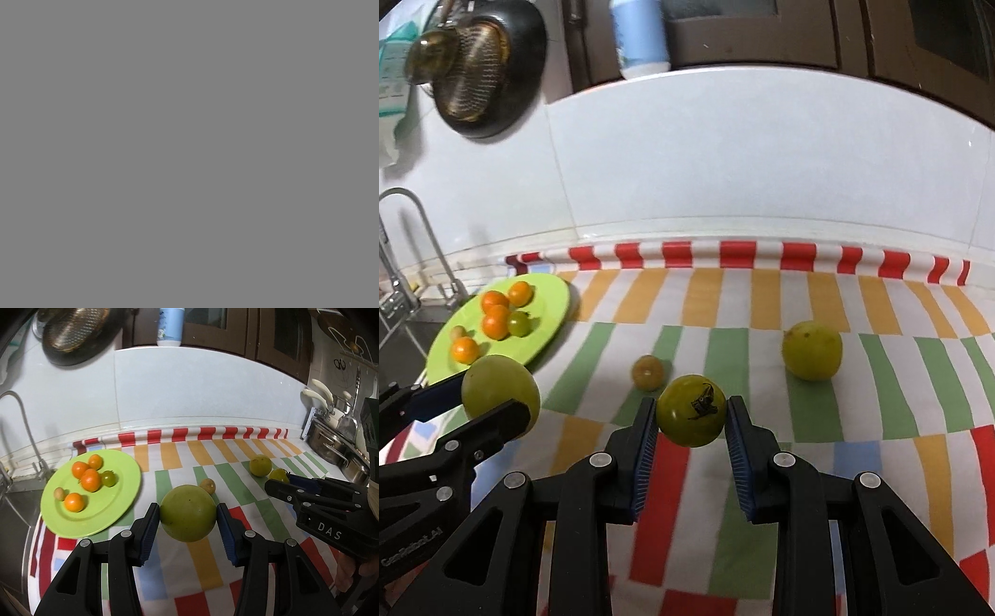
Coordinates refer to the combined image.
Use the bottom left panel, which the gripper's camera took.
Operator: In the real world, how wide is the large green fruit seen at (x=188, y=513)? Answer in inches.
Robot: 1.7 in
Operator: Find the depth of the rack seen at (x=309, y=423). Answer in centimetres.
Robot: 44.6 cm
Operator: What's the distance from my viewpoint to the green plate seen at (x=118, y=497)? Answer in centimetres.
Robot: 21.3 cm
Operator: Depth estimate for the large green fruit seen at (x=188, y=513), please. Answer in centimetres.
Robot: 9.9 cm
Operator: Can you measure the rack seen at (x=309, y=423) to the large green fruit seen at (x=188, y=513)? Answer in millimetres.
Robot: 672 mm
